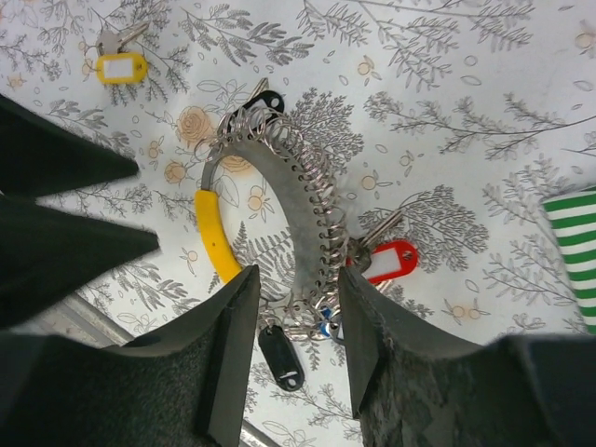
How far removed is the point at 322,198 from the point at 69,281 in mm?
147

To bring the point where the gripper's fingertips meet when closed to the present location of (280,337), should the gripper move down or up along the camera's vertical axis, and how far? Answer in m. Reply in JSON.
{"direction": "down", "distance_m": 0.058}

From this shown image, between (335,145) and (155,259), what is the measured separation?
169mm

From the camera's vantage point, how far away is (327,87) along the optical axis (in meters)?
0.238

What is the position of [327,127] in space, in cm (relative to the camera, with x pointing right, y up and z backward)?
(1.7, 6.6, -24.0)

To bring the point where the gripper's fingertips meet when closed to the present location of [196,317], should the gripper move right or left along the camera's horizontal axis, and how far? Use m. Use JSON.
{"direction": "left", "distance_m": 0.026}

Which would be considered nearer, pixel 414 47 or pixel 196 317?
pixel 196 317

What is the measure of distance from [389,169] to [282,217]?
3.09 inches

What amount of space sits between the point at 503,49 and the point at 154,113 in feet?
0.800

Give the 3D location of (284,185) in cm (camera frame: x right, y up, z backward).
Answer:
(-1.1, 2.8, -24.6)

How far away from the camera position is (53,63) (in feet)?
1.039

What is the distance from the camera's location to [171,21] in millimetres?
275

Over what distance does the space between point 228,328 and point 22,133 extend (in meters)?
0.184

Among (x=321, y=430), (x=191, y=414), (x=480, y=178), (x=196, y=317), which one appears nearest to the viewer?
(x=191, y=414)

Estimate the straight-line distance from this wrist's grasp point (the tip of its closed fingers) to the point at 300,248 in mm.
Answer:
96

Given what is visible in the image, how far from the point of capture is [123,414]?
44mm

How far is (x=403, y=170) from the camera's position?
0.740 ft

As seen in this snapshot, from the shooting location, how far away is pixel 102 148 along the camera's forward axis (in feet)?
0.721

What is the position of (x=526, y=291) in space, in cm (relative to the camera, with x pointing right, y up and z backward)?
(12.9, -3.7, -20.7)

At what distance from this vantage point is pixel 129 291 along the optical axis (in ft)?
0.992

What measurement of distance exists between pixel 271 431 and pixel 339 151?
0.207m

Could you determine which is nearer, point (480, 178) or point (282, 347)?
point (480, 178)

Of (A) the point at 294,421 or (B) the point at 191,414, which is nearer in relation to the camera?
(B) the point at 191,414

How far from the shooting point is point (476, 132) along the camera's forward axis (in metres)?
0.211

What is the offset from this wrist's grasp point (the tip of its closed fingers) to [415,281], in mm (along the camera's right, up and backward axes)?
(72, -15, -77)

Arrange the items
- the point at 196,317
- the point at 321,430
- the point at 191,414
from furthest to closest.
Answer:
the point at 321,430, the point at 196,317, the point at 191,414

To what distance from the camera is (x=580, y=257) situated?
0.187 metres
